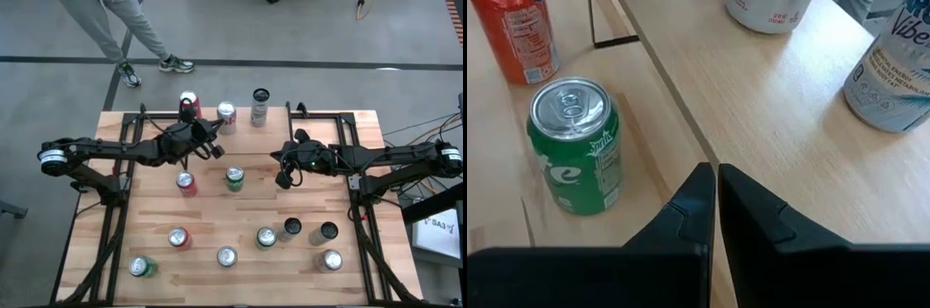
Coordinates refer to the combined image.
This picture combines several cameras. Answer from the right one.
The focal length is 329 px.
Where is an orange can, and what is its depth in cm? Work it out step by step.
Pixel: (512, 20)
Edges: (486, 33), (547, 6)
Span in the image = sqrt((547 - 486)**2 + (33 - 6)**2) = 67 px
Real span ~ 6.4 cm
Distance = focal length * real span / span in the image = 329 * 6.4 / 67 = 31.4 cm
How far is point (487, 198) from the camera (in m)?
0.296
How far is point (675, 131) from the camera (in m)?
0.373
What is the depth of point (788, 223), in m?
0.066
